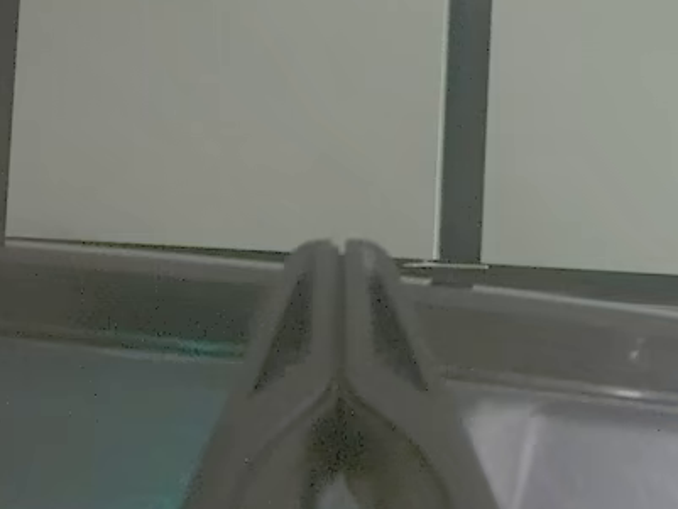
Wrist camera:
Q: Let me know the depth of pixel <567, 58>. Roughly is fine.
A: 54 cm
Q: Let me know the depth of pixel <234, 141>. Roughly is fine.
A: 62 cm
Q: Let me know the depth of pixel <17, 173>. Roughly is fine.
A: 68 cm
